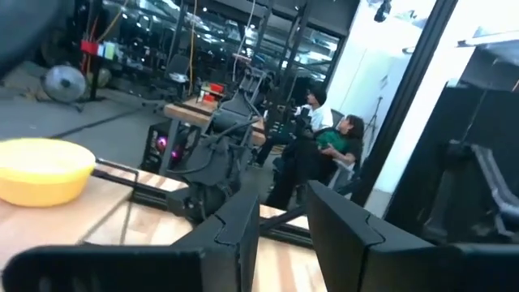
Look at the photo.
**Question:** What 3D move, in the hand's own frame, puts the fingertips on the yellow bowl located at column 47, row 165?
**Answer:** left 29.7 cm, down 8.5 cm, forward 22.1 cm

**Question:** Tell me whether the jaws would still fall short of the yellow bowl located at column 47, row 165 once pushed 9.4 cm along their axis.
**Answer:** yep

